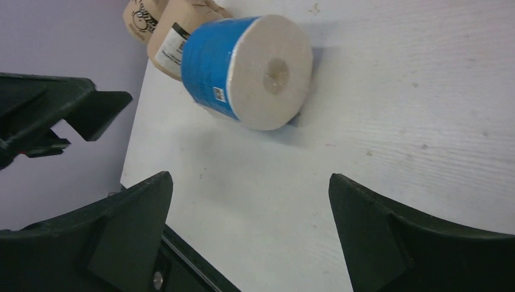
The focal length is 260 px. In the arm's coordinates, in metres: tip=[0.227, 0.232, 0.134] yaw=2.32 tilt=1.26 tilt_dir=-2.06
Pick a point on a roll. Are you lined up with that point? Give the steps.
Roll: pixel (247, 66)
Going straight down, the gripper lands at: (355, 190)
Offset right in the image ≈ -0.047 m
Offset up in the image ≈ 0.107 m
Image right, in the arm's axes = (cos(yaw), sin(yaw)) = (cos(2.32), sin(2.32)) = (-0.681, 0.732)
Image up, in the arm's axes = (-sin(yaw), cos(yaw)) = (-0.732, -0.681)
Move = offset right * image right + offset up * image up = -0.047 * (-0.681, 0.732) + 0.107 * (-0.732, -0.681) = (-0.046, -0.107) m
New position = tip + move = (0.227, 0.232) + (-0.046, -0.107) = (0.181, 0.125) m
Length of the move = sqrt((-0.046)^2 + (-0.107)^2) = 0.116 m
Lined up (within 0.02 m)? 0.116 >= 0.02, so no
